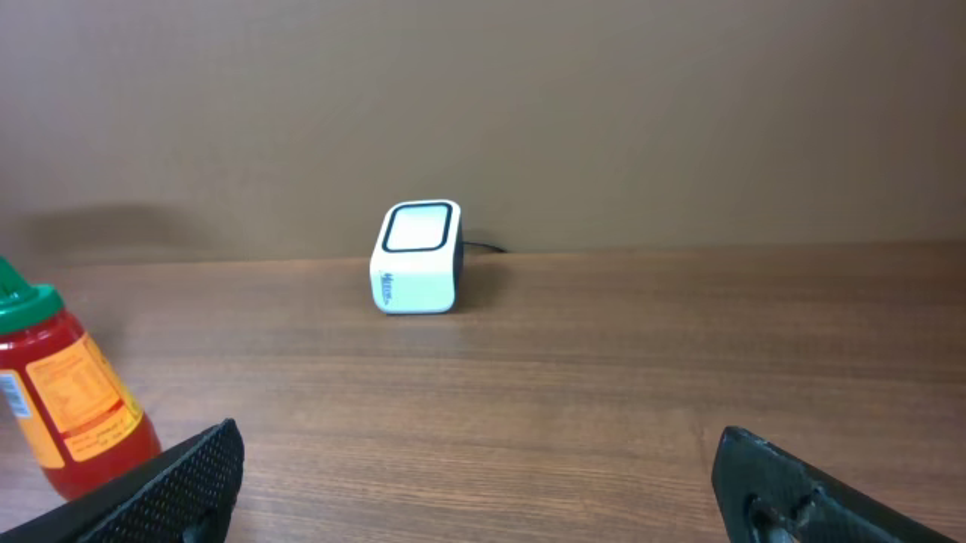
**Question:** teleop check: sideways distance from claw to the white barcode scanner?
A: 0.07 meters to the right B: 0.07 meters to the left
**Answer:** B

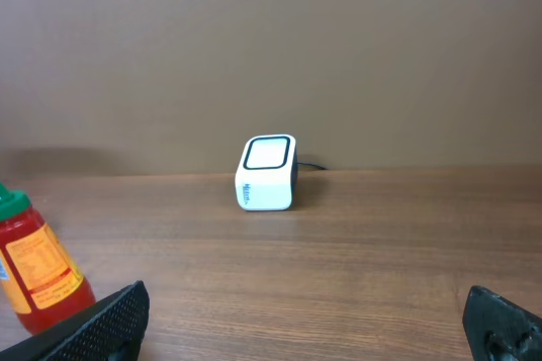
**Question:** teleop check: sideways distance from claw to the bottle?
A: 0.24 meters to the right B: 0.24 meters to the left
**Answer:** B

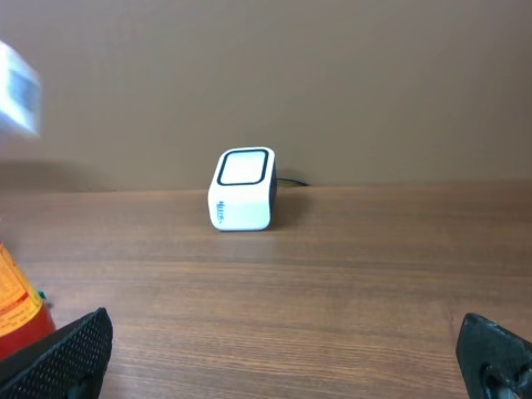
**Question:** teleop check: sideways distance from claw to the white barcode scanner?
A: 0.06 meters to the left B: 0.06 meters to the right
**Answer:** A

